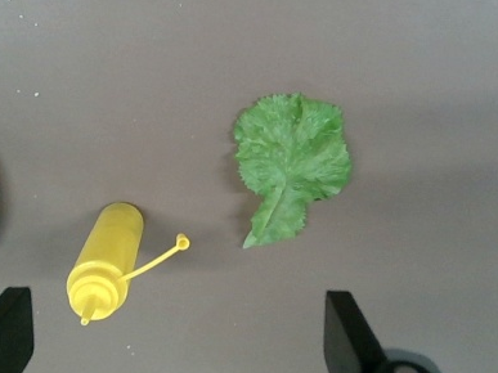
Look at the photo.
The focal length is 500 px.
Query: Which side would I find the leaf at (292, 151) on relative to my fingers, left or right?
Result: right
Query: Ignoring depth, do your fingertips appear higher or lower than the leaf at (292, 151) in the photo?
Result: lower
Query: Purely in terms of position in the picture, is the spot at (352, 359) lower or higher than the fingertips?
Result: lower
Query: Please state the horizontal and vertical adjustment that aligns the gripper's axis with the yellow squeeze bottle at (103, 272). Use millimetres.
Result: left: 75 mm / down: 82 mm
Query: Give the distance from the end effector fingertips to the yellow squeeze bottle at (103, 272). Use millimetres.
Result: 239 mm
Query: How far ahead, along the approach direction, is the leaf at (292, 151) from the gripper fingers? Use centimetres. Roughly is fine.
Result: 34 cm
